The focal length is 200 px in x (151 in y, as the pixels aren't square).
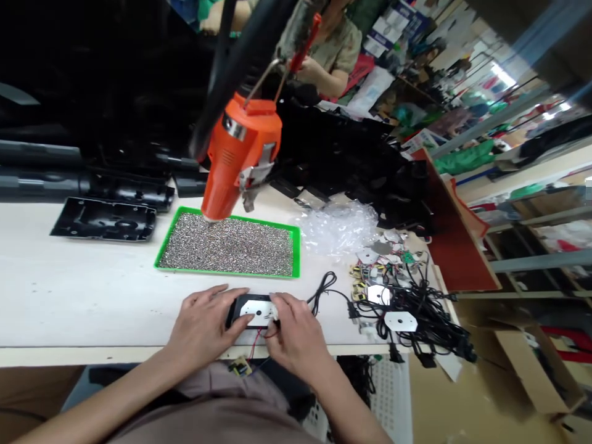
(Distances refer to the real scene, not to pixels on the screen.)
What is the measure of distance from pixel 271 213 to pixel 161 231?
241mm

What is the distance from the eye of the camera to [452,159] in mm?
2865

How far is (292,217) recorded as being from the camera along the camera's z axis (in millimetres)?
489

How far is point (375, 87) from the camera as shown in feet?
9.681

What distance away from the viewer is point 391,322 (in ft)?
1.403

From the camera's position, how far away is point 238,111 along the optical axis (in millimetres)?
103

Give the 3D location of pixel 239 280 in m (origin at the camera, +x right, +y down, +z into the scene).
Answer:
(-0.108, 0.146, 0.362)

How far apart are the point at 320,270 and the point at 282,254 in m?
0.109

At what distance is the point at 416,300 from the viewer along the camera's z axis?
46.8 centimetres

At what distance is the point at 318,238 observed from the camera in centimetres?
45.6

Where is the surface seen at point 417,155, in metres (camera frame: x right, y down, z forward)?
(0.561, -0.406, 0.932)

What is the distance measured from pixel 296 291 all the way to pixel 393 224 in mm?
474

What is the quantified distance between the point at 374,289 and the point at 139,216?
544 mm

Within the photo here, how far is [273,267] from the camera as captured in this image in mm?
386

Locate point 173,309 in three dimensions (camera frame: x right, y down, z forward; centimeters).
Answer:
(-19.0, 17.8, 29.3)

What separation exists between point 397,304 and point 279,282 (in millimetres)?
312

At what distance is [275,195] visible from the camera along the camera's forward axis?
0.525 meters
